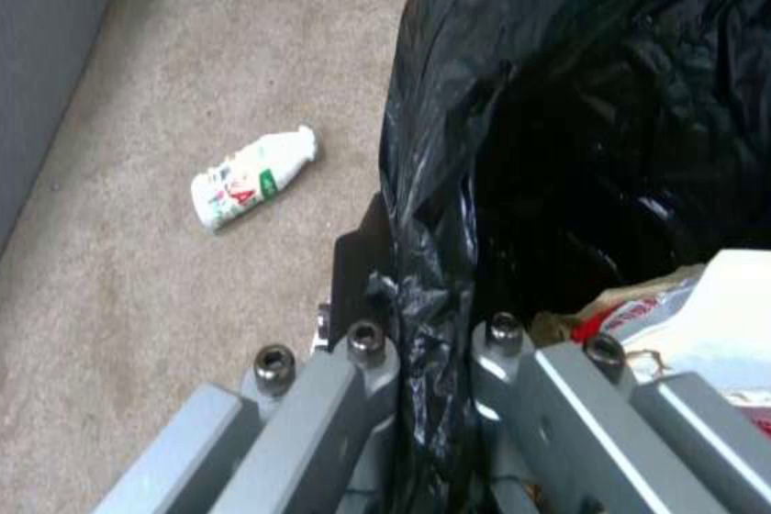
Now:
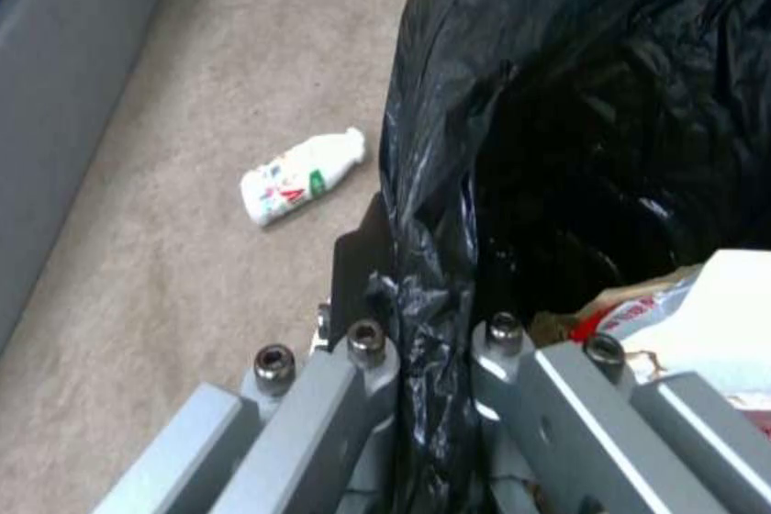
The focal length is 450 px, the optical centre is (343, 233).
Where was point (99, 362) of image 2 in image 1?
[48, 376]
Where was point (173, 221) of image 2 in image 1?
[124, 228]
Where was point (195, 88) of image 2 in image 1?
[147, 89]
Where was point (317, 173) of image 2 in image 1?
[267, 173]
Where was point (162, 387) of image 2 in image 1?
[113, 400]
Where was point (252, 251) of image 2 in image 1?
[205, 255]
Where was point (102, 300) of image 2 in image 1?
[51, 312]
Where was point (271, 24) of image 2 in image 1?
[225, 21]
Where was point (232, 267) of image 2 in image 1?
[184, 272]
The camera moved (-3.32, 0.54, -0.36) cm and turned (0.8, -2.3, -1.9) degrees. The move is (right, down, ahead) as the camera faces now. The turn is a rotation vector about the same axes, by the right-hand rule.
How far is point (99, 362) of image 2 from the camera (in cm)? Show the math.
Match in image 1: (48, 376)
Lens distortion: small, but non-square pixels can throw off triangulation
Depth ≈ 50.1 cm
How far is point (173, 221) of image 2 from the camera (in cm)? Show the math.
Match in image 1: (124, 228)
Lens distortion: small
Corrected for the turn = (124, 228) rotated by (-0.8, 2.3, 1.9) degrees = (146, 227)
Shift in x = 146 − 173 = -27 px
Pixels from centre = 146 − 343 = -197 px
Depth = (focal length × move right − pixels from centre × move ahead) / shift = (450 × (-3.32) − (-197) × (-0.36)) / (-27) = (-1494 − 70.92) / (-27) = -1564.92 / (-27) = 58.0 cm
